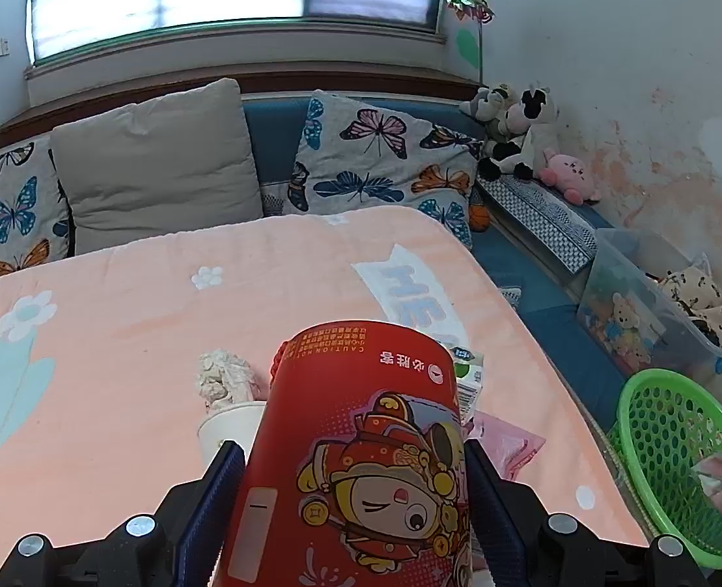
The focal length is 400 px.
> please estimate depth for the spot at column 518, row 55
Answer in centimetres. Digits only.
129.4
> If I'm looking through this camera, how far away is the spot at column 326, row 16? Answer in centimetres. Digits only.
163.0
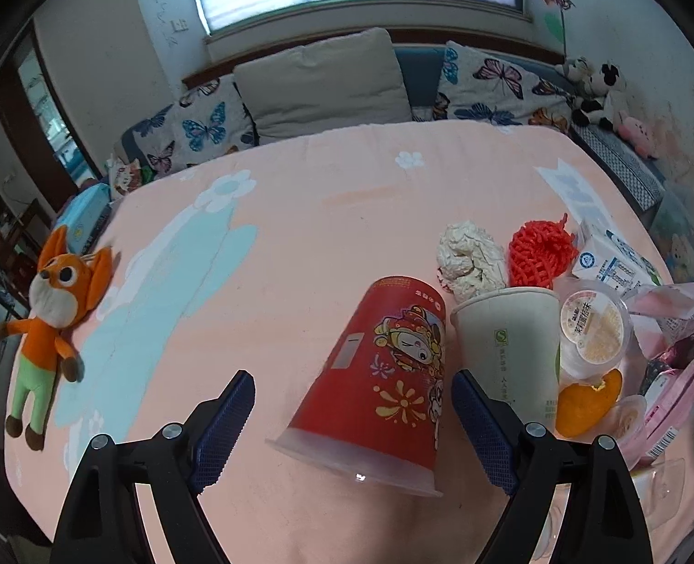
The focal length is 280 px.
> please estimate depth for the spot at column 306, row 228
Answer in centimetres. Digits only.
28.4
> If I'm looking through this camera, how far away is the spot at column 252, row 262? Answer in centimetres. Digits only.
27.1
